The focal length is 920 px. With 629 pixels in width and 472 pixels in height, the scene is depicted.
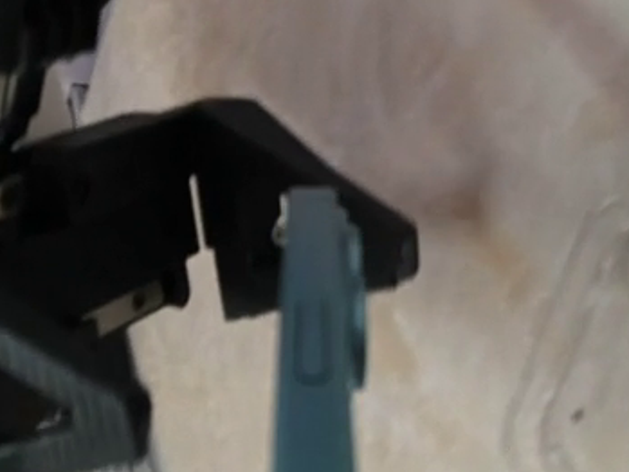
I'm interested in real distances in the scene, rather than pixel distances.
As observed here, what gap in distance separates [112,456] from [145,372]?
0.33m

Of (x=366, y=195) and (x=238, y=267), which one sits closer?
(x=366, y=195)

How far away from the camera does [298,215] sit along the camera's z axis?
12.9cm

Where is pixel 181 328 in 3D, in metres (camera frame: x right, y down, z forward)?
(-0.066, 0.046, 0.450)

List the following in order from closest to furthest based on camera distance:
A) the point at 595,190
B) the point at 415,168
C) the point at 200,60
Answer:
the point at 595,190
the point at 415,168
the point at 200,60

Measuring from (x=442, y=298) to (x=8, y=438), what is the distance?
5.15 inches

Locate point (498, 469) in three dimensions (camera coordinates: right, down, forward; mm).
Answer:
(48, 60, 232)

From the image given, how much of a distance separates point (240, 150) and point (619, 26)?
0.11m

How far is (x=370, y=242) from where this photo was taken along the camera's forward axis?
23.7cm

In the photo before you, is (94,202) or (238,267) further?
(238,267)

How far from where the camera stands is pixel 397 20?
0.997ft

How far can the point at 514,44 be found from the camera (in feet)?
0.81

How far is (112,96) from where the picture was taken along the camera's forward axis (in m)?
0.62

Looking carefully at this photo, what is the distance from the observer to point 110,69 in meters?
0.63

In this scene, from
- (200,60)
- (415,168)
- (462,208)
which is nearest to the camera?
(462,208)

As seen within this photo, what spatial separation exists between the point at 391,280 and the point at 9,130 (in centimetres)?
11.0

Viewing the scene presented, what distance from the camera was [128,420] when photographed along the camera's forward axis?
0.530 ft

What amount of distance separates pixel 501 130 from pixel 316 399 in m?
0.17

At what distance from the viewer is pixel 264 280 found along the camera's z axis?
0.880 feet

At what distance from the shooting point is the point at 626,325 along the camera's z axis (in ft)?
0.66

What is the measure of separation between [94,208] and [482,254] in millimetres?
106

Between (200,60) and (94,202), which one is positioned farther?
(200,60)

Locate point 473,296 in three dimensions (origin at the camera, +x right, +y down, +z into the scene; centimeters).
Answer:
(4.4, 1.7, 25.1)
